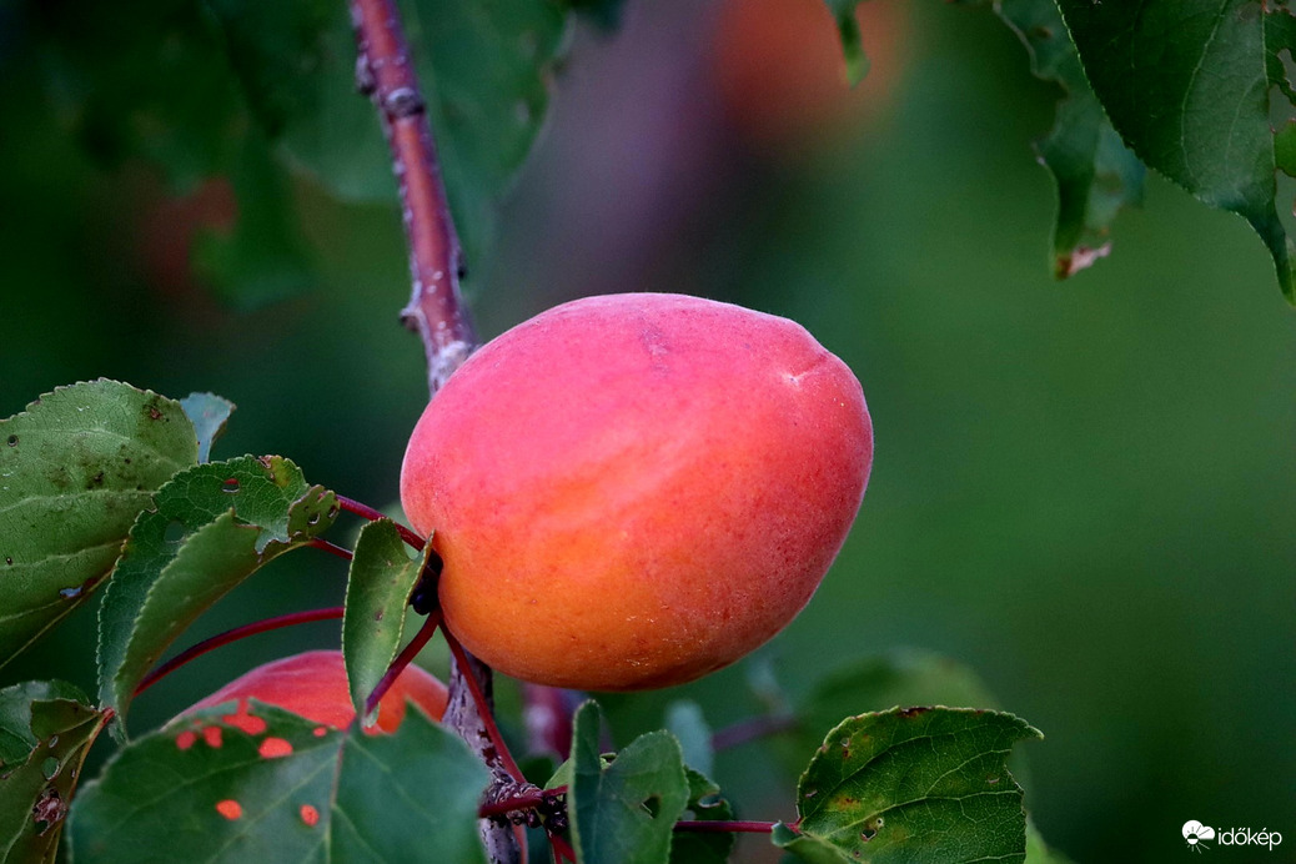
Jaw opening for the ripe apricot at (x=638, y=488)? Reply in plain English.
For the ripe apricot at (x=638, y=488), the width is 4.4 cm.
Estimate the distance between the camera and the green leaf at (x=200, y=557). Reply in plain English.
The camera sees the green leaf at (x=200, y=557) at a depth of 18.1 cm.
